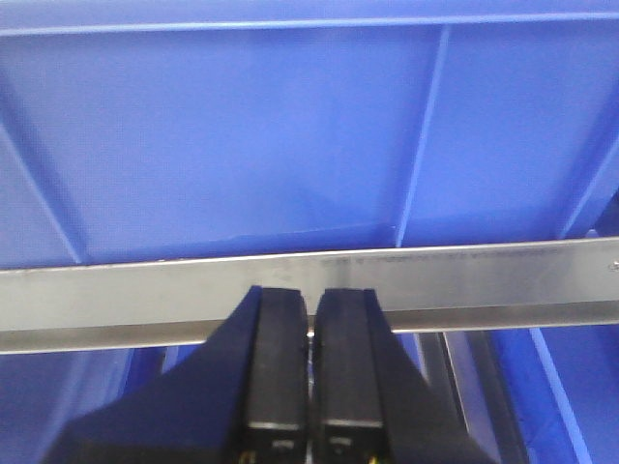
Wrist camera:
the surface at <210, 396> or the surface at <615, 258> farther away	the surface at <615, 258>
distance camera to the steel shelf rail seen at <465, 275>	29.3 centimeters
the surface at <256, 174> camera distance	23.2 centimeters
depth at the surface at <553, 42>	19.8 centimeters
